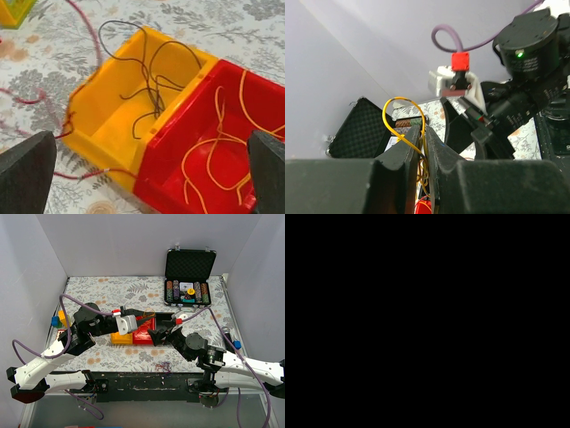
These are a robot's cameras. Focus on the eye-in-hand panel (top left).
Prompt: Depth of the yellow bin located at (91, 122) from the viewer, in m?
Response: 0.493 meters

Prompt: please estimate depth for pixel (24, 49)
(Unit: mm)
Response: 642 millimeters

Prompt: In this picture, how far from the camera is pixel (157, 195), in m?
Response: 0.399 meters

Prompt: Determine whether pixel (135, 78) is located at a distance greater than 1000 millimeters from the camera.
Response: no

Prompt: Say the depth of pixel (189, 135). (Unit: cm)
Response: 44.3 centimeters

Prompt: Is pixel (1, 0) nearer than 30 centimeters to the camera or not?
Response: no

